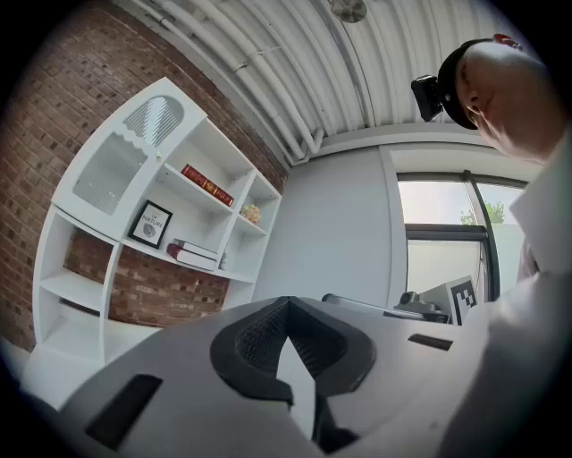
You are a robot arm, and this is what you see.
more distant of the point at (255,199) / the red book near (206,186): the point at (255,199)
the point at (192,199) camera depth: 0.633 m
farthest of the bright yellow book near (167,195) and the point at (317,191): no bright yellow book visible
